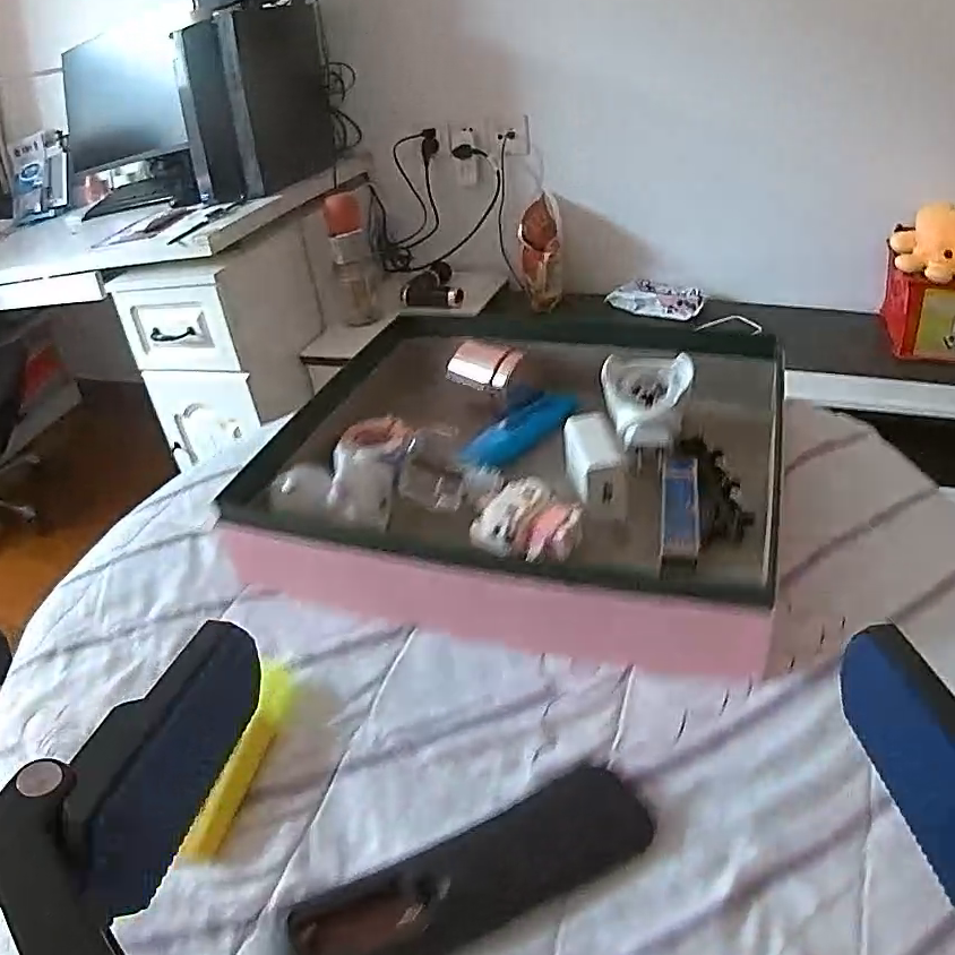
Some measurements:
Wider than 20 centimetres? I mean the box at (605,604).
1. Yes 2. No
1. Yes
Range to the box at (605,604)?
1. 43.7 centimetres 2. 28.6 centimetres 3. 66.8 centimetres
2. 28.6 centimetres
